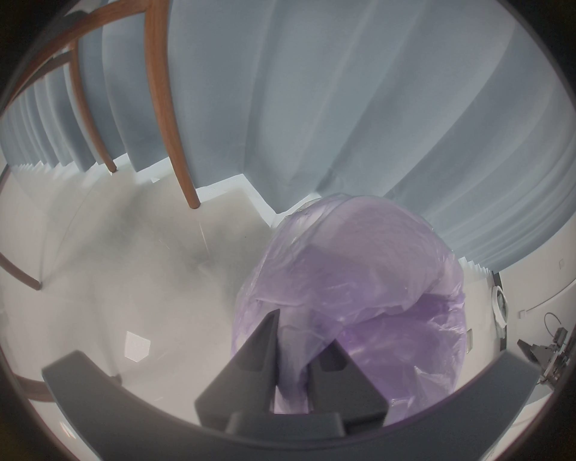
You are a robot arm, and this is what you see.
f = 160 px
The spot at <187, 245> appears at a camera distance of 0.287 meters.
Seen from the camera, the spot at <189, 145> lies at a depth of 0.215 meters.
From the viewpoint of this photo, the spot at <183, 206> is 0.323 meters away.
The depth at the spot at <199, 233> is 0.306 meters.
Weighing the spot at <289, 108> against the spot at <376, 173> for camera distance, the nearer is the spot at <289, 108>.
The distance from the camera to the spot at <148, 281> is 0.228 meters.
